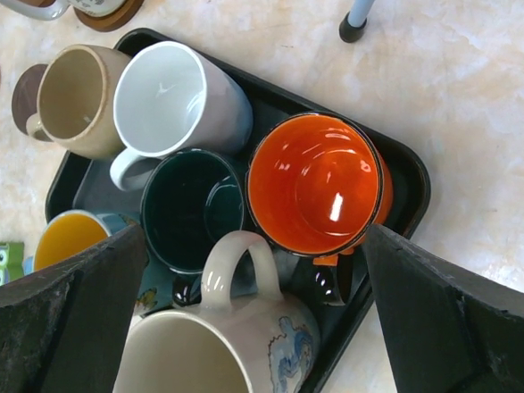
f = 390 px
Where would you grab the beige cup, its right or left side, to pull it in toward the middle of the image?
right
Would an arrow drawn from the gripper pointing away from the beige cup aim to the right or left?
right
